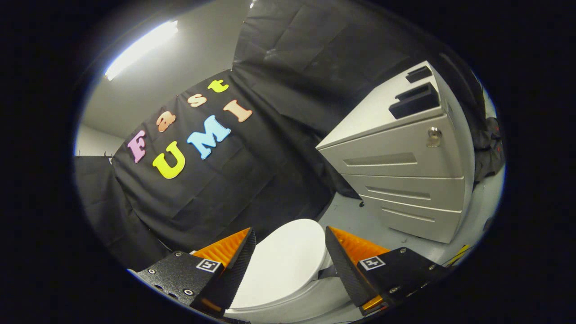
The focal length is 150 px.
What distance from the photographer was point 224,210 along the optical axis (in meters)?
1.019

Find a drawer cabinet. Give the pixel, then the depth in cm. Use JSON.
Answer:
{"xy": [405, 166], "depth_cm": 23.5}

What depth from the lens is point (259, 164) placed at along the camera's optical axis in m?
1.212

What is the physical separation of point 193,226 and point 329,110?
1.443 metres

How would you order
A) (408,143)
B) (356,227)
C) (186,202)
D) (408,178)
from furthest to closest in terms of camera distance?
(186,202), (356,227), (408,178), (408,143)

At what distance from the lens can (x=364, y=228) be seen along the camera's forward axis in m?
0.723

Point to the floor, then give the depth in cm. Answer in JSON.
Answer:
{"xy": [360, 220], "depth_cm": 80.8}

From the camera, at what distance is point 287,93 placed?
3.446ft

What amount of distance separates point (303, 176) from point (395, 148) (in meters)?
1.096

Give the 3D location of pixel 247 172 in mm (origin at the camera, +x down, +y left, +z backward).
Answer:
(43, 374, -1163)

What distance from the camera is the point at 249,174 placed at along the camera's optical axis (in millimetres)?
1162

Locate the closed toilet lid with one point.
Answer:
(283, 265)

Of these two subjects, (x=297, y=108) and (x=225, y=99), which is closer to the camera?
(x=297, y=108)

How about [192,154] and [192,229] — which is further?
[192,154]

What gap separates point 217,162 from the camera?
1107 mm

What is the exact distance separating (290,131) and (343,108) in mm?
531

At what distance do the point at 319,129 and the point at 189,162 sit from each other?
3.663ft

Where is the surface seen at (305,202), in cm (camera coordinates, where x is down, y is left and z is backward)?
(34.5, -10.2, -124.3)

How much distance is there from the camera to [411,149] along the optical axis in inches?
7.62

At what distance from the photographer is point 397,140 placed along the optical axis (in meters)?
0.208
